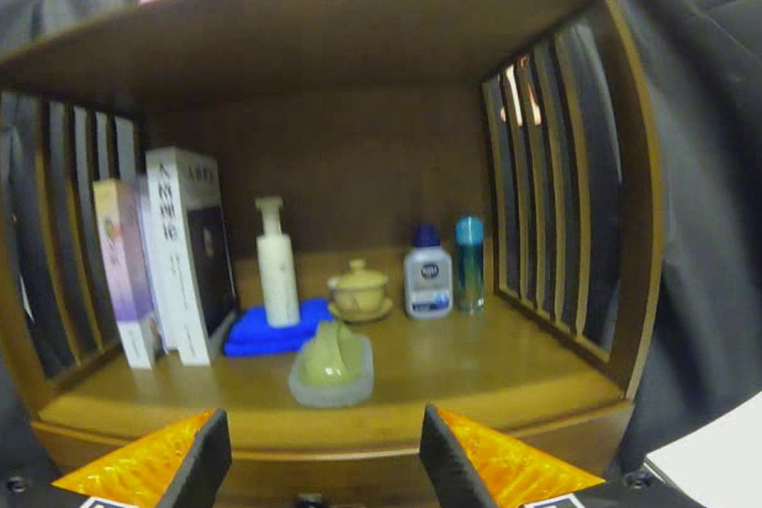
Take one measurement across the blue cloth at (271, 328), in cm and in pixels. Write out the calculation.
True size ≈ 10.7 cm
Opposite edges: (228, 335), (321, 322)
Apparent size = √((321 - 228)² + (335 - 322)²) = 94 px
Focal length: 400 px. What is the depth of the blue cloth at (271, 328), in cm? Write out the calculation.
Distance from the camera = focal length · true size / apparent size = 400 · 10.7 / 94 = 45.5 cm
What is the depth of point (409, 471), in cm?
24.8
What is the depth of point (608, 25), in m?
0.206
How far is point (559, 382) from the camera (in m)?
0.296
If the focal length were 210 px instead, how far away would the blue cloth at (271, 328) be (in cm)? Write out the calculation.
Distance from the camera = focal length · true size / apparent size = 210 · 10.7 / 94 = 23.9 cm
